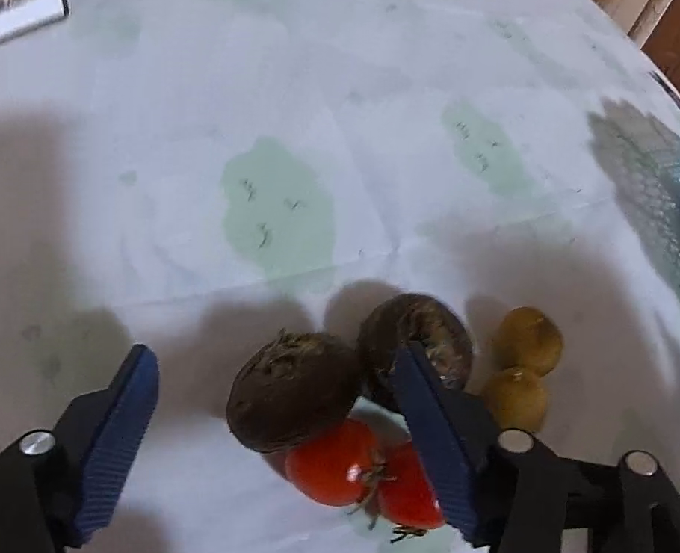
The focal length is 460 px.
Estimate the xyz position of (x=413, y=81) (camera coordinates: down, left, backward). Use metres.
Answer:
(-0.109, -0.044, -0.242)

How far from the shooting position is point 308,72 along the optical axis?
221 millimetres

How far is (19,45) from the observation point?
0.599ft

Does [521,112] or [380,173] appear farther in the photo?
[521,112]

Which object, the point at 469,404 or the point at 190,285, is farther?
the point at 190,285

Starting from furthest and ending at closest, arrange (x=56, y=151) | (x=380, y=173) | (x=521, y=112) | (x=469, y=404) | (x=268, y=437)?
1. (x=521, y=112)
2. (x=380, y=173)
3. (x=56, y=151)
4. (x=268, y=437)
5. (x=469, y=404)

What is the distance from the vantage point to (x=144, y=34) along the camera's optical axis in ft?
0.68

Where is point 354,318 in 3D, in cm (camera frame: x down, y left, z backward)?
(1.5, -0.5, -16.5)

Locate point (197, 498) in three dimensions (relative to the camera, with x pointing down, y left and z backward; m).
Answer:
(0.067, 0.040, -0.121)

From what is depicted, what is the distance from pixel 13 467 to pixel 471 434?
0.09 metres

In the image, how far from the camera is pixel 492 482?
0.247 feet

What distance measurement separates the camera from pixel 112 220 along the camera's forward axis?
15.5 cm

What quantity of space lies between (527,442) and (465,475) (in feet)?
0.05

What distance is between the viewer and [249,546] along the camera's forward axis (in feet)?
0.39

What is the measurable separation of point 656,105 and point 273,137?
39.6 cm

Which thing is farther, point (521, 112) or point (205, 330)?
point (521, 112)

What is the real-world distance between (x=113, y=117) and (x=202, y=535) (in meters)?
0.17

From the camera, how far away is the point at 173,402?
133 mm

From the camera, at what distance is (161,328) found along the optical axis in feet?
0.47

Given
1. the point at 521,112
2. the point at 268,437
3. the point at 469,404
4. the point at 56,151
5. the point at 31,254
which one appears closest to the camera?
the point at 469,404

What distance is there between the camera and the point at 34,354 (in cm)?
12.4

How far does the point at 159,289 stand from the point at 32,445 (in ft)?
0.28

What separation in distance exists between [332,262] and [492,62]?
207 millimetres
